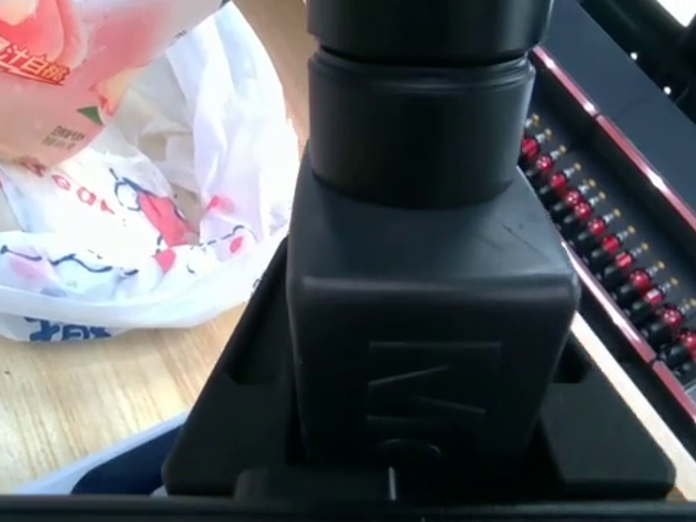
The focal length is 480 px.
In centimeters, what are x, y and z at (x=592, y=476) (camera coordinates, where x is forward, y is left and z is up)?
(6.3, -3.3, -2.9)

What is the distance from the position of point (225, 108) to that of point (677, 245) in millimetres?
1772

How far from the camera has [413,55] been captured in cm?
5.5

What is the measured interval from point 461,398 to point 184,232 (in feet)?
0.900

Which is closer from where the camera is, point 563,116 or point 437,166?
point 437,166

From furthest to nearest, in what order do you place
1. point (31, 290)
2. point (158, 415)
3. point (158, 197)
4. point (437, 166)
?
point (158, 197) > point (158, 415) > point (31, 290) > point (437, 166)

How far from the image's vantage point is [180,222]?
1.017 ft

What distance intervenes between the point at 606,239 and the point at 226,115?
65.72 inches

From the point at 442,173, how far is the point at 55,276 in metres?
0.149

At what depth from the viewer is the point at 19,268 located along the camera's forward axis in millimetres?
152

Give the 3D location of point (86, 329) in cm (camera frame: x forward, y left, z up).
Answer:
(19.0, 10.5, -2.8)

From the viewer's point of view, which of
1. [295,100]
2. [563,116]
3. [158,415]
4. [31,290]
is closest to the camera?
[31,290]

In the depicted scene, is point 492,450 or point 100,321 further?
point 100,321

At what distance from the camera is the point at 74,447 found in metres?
0.166

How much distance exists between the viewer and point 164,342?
0.768ft

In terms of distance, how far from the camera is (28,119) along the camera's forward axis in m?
0.211

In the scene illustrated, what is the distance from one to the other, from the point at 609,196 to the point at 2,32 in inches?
72.37

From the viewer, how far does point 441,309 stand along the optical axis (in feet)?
0.176

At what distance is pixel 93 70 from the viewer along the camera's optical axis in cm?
20.8

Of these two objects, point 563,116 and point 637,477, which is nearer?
point 637,477

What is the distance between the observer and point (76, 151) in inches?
9.50

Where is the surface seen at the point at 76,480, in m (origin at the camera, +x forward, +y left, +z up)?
(0.100, 0.057, -0.047)

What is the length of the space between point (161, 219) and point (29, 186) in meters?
0.080
